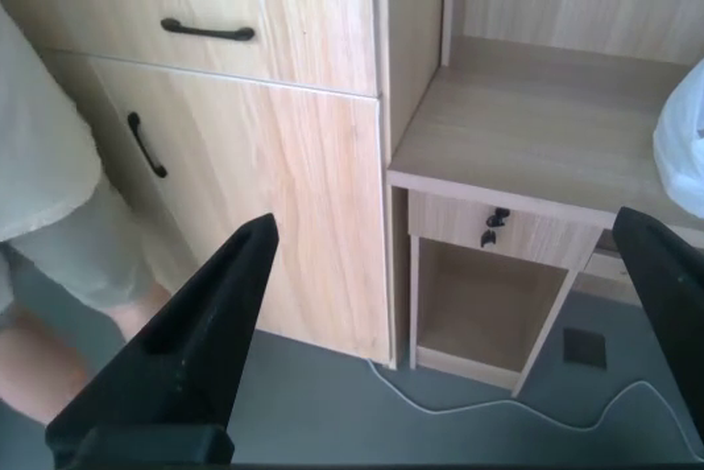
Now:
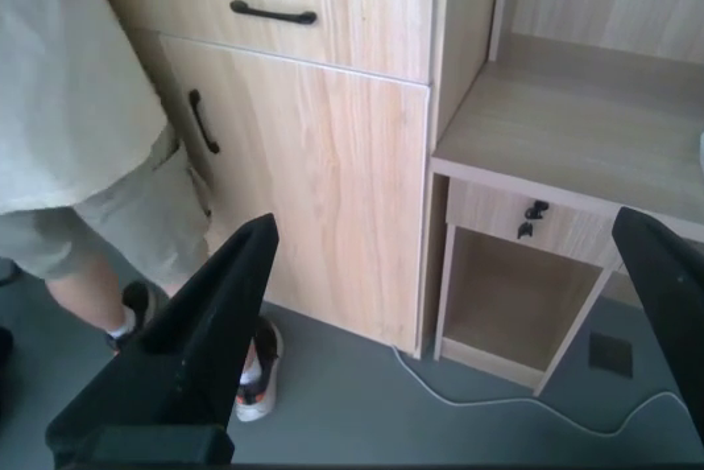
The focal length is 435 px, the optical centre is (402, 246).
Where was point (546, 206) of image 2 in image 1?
[507, 213]
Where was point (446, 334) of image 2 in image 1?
[420, 343]
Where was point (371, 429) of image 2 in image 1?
[350, 447]
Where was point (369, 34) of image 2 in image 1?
[311, 49]
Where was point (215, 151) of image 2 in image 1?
[162, 175]
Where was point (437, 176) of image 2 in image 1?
[395, 188]
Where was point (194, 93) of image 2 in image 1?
[133, 116]
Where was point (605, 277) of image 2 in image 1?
[572, 279]
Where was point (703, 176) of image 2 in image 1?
[658, 172]
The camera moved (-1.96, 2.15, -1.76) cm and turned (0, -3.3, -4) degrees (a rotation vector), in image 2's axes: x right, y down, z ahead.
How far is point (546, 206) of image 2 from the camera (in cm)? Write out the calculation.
In image 1: (507, 213)
Lens distortion: small
Without the rotation = (507, 213) rotated by (0, 3.3, 4) degrees = (536, 221)
Disparity in y = 221 - 206 = 15 px
Pixels from centre = 221 - 246 = -25 px
Depth = (focal length * move down - pixels from centre * move ahead) / disparity = (435 * 2.15 - (-25) * (-1.76)) / 15 = (935.25 - 44) / 15 = 891.25 / 15 = 59.4 cm
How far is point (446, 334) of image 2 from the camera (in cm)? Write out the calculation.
In image 1: (420, 343)
Lens distortion: small
Without the rotation = (420, 343) rotated by (0, 3.3, 4) degrees = (438, 345)
Disparity in y = 345 - 334 = 11 px
Pixels from centre = 345 - 246 = 99 px
Depth = (focal length * move down - pixels from centre * move ahead) / disparity = (435 * 2.15 - 99 * (-1.76)) / 11 = (935.25 - (-174.24)) / 11 = 1109.49 / 11 = 100.9 cm
